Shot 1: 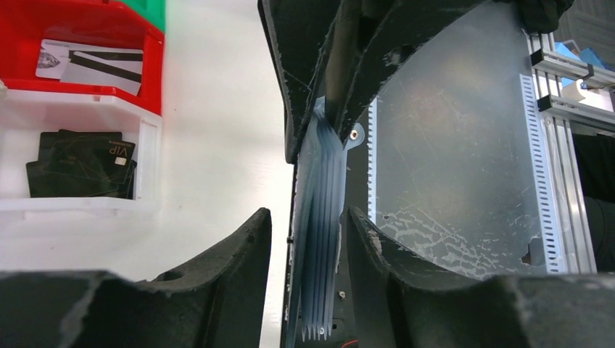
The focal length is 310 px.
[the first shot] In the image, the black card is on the left.
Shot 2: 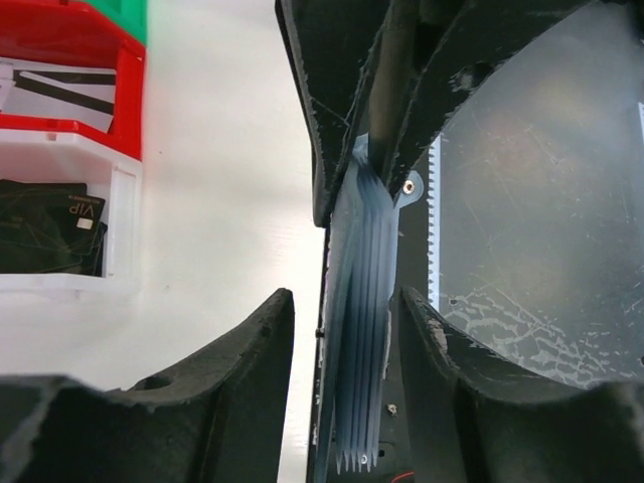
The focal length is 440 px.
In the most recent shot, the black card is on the left.
